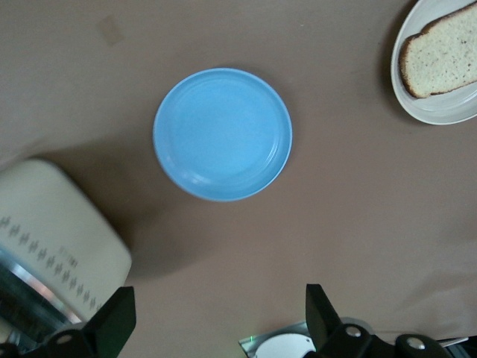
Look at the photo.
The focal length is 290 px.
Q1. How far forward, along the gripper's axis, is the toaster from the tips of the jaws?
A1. 0.194 meters

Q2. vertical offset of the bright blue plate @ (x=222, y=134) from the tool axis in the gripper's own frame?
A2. up: 0.109 meters

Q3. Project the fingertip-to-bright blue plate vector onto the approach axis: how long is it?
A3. 0.280 meters

